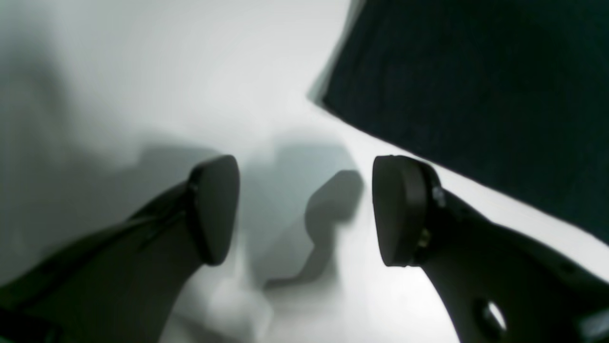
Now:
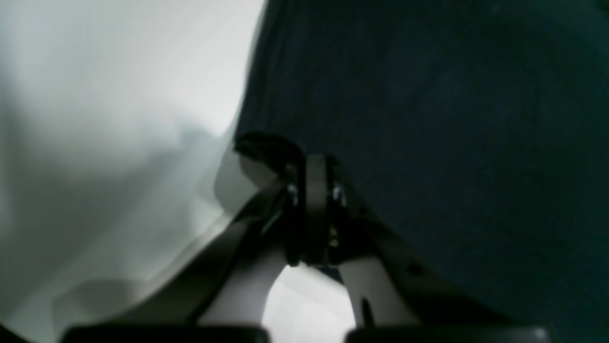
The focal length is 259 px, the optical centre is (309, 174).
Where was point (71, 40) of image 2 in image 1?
out of view
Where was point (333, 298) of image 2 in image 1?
[433, 316]
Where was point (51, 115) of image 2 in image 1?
[105, 44]
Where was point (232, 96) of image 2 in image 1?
[327, 45]
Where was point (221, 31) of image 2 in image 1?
out of view
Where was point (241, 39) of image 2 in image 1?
out of view
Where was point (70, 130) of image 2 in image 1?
[127, 65]
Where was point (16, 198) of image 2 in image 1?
[55, 142]
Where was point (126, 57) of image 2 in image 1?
out of view
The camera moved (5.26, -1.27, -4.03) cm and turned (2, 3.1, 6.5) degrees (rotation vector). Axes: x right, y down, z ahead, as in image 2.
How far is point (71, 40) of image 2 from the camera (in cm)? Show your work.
Same point in image 1: out of view, so can't triangulate
Estimated depth ≈ 18.7 cm
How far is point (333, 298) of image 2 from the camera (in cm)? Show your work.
Same point in image 1: (433, 316)
Lens distortion: small
Without the rotation = (433, 316) rotated by (-2, -3.1, -6.5) degrees = (434, 310)
Shift in x = 434 − 333 = 101 px
Pixels from centre = 434 − 309 = 125 px
Depth = (focal length × move right − pixels from centre × move ahead) / shift = (259 × 5.26 − 125 × (-4.03)) / 101 = (1362.34 − (-503.75)) / 101 = 1866.09 / 101 = 18.5 cm
